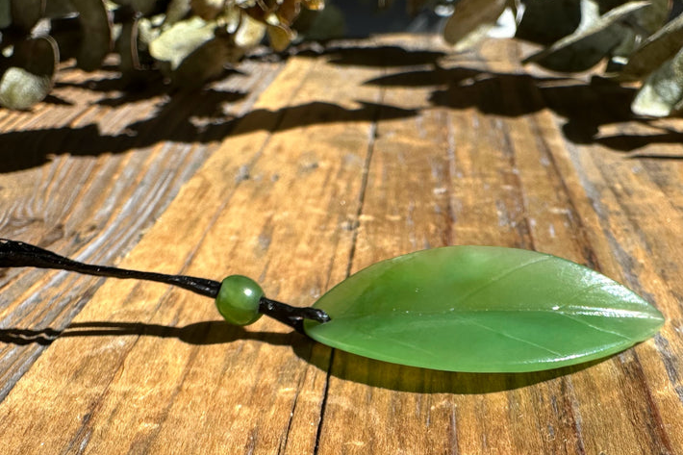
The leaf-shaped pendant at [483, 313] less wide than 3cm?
yes
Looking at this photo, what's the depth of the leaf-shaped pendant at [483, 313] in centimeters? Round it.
about 14cm
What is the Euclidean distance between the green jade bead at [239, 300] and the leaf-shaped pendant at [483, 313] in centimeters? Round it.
about 3cm
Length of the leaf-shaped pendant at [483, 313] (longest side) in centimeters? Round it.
about 4cm
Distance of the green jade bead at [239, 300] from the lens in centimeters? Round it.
about 14cm
